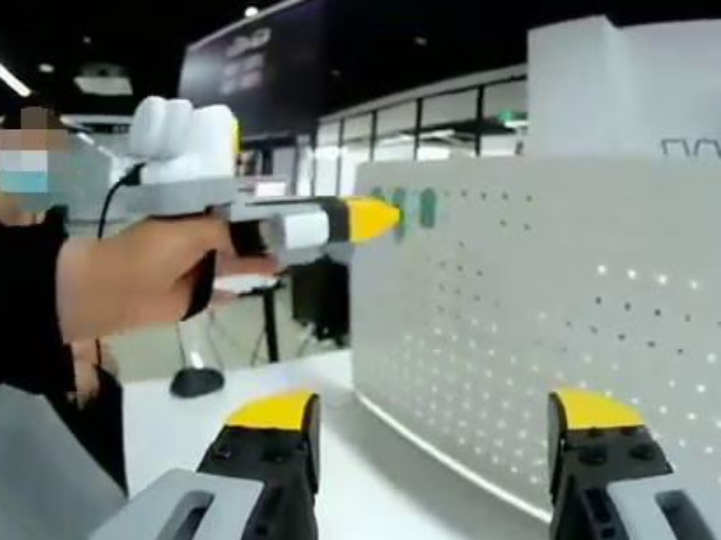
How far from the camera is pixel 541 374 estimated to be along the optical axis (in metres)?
0.298

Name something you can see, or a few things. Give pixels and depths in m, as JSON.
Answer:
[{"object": "panel", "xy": [672, 315], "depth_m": 0.193}]

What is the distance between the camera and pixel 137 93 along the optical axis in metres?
4.294

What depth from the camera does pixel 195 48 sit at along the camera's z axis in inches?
35.21

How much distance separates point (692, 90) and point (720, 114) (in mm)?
272

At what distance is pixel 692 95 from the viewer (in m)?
1.504

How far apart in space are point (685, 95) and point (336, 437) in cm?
278.7

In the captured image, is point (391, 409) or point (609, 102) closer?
point (391, 409)

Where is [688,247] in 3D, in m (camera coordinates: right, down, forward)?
(0.220, -0.008, 0.179)

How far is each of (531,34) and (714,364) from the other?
10.522ft

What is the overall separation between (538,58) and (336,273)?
7.780 feet

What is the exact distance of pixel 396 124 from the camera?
4.854 m

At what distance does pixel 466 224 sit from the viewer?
35.8cm

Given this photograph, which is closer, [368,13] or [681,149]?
[681,149]

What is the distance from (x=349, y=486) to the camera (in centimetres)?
38.4

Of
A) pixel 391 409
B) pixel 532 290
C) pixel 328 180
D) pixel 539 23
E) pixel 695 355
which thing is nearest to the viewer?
pixel 695 355

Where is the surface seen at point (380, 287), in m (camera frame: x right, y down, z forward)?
(0.027, 0.024, 0.498)

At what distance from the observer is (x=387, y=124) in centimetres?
497.3
